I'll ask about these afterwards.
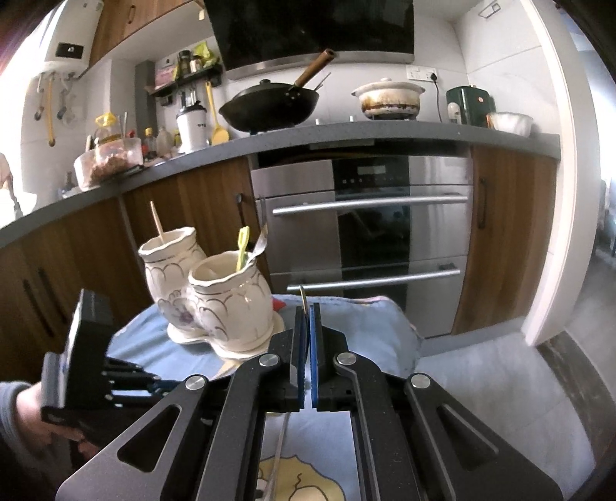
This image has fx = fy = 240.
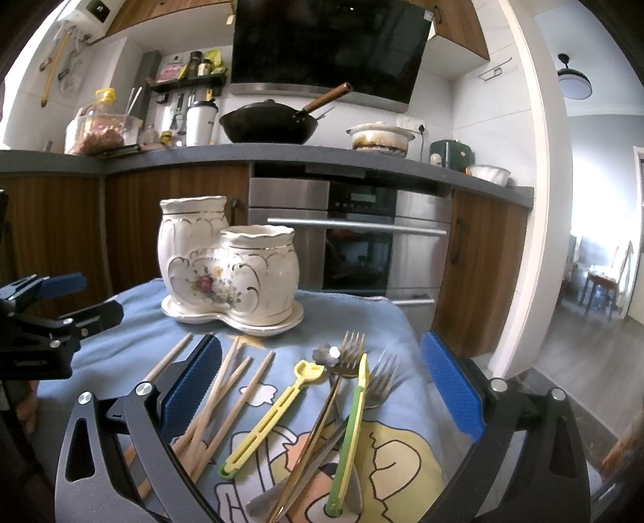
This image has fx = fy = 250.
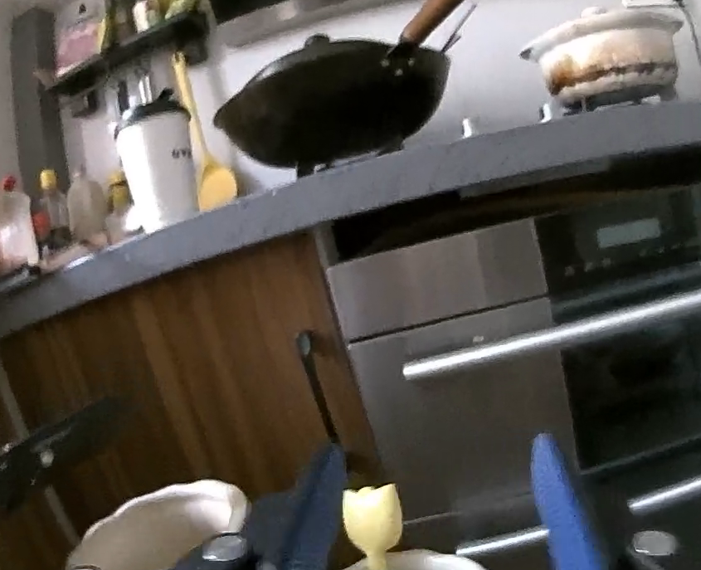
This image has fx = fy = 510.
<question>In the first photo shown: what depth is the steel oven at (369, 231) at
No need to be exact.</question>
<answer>About 24 inches.</answer>
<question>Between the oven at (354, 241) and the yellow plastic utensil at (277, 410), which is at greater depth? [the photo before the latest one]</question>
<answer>The oven.</answer>
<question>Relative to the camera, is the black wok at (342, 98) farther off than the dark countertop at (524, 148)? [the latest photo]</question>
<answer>Yes.</answer>
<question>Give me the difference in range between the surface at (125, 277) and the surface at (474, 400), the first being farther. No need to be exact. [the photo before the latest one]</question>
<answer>About 20 inches.</answer>
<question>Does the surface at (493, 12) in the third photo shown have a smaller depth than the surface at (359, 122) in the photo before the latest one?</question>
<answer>Yes.</answer>
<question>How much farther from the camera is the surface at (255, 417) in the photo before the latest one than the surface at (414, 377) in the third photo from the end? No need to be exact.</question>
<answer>3 inches.</answer>
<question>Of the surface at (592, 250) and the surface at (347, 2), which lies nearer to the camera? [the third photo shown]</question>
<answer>The surface at (592, 250).</answer>
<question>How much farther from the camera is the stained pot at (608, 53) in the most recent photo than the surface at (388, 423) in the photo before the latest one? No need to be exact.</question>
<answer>18 inches.</answer>
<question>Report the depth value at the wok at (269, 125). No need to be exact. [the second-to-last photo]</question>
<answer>About 28 inches.</answer>
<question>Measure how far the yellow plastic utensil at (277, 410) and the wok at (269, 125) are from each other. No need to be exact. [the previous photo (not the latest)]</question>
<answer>About 31 inches.</answer>
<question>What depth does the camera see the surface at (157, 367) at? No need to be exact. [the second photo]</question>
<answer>About 7 inches.</answer>
